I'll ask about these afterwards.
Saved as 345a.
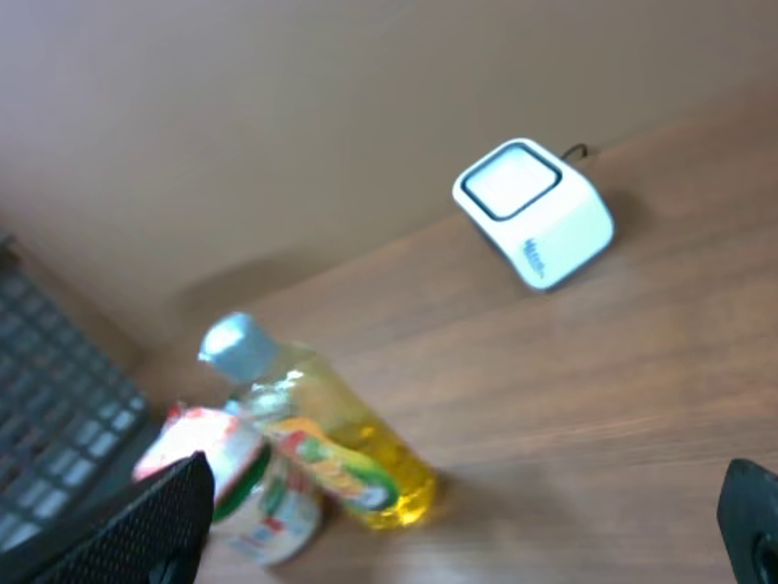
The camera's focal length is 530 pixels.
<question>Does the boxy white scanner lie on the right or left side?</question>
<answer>right</answer>
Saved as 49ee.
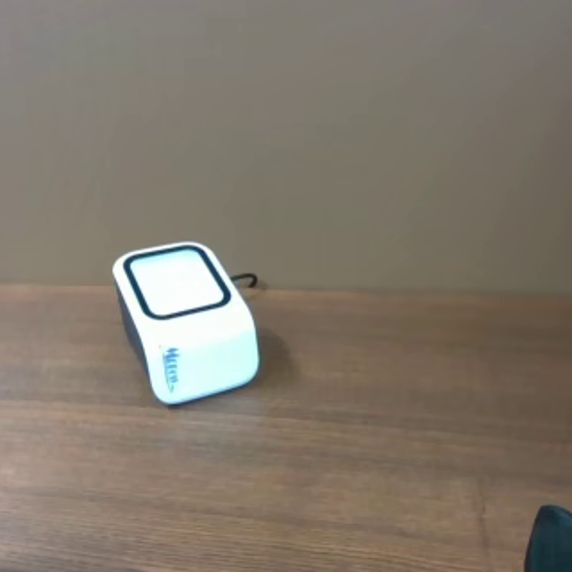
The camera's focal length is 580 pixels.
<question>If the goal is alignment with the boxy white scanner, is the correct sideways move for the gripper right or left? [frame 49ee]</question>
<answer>left</answer>
